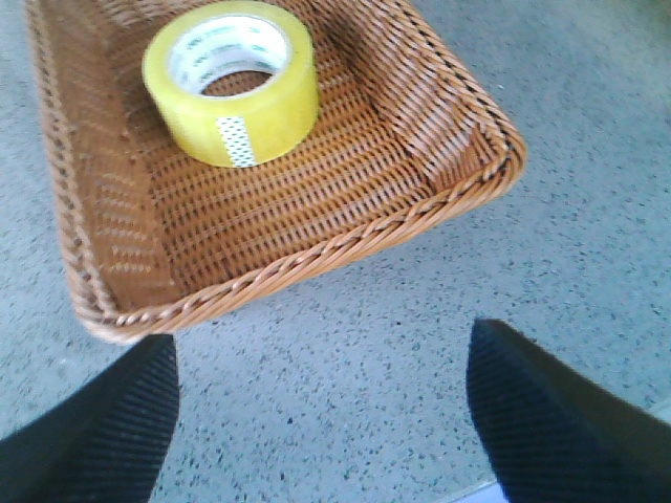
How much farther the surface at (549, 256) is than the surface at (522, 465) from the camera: 8.8 in.
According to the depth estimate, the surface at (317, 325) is 11.8 in from the camera.
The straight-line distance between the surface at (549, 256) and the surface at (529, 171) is 2.5 in.
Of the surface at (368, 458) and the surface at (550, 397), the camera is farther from the surface at (368, 458).
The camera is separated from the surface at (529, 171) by 13.6 in.
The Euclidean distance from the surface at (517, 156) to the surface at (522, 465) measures 8.2 in.
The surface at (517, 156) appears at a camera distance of 10.7 in.
